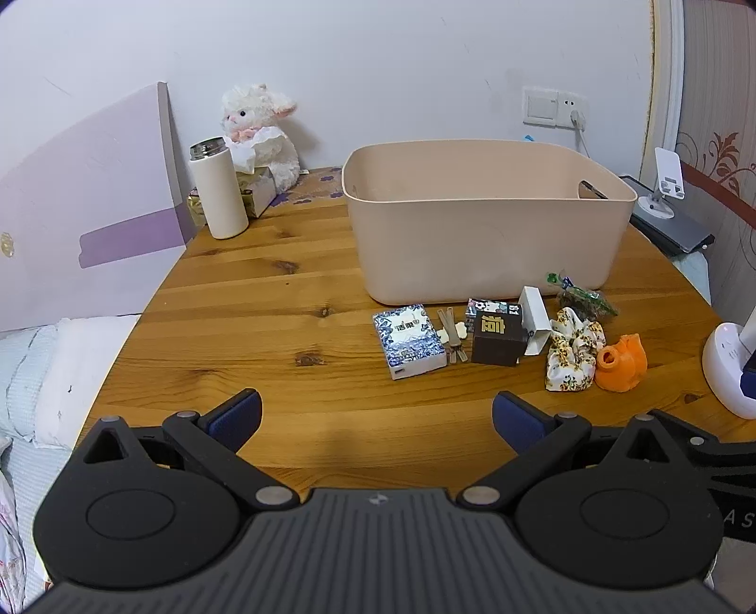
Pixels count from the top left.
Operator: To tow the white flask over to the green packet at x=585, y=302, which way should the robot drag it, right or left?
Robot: Right.
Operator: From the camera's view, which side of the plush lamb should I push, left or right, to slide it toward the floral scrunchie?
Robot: Left.
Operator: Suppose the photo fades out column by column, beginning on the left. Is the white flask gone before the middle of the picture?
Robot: Yes.
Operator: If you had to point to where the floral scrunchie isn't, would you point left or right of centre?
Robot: Left.
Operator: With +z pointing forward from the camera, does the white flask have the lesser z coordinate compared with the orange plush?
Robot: No.
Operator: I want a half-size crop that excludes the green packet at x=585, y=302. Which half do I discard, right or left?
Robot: Right.
